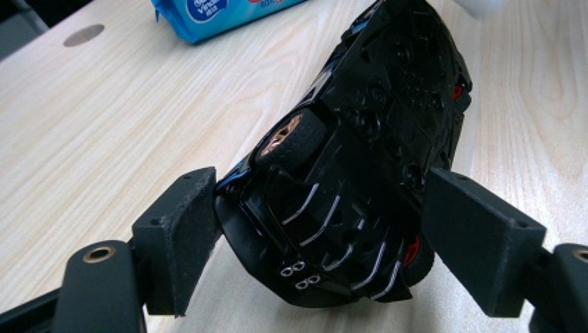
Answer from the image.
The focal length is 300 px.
In this photo, does the black toy car @ (368, 139) lie less than 4.9 centimetres from the point the shot was taken from?
(A) Yes
(B) No
B
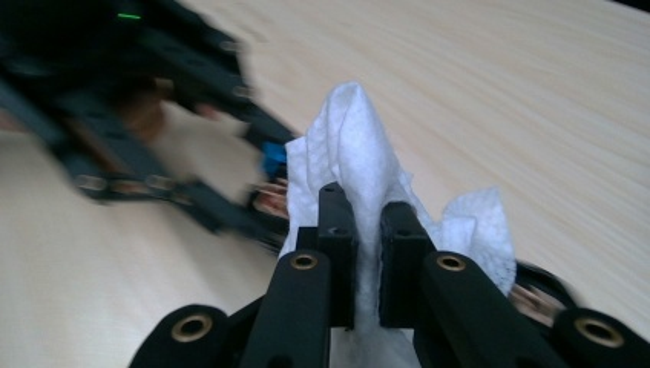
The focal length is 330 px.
In this photo, does point (215, 138) lie less than 30 centimetres from the point the shot was taken from?
(A) Yes
(B) No
A
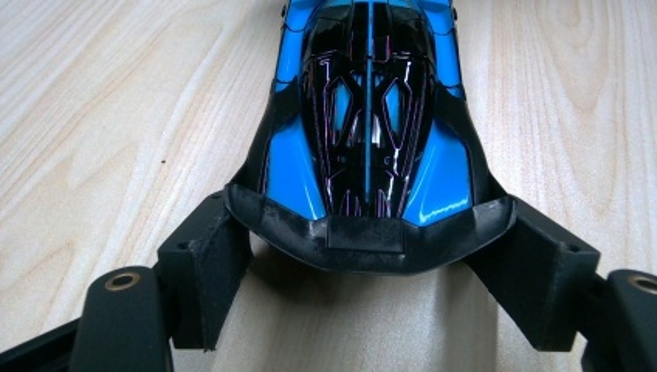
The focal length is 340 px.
In this photo, does the toy car @ (364, 123) lie less than 5 centimetres from the point the shot was taken from?
(A) Yes
(B) No
B
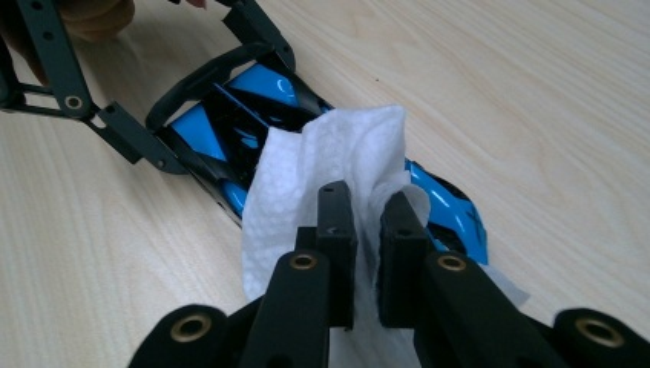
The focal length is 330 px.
In this photo, does point (190, 144) lie less than 30 centimetres from the point the shot was taken from?
(A) Yes
(B) No
A
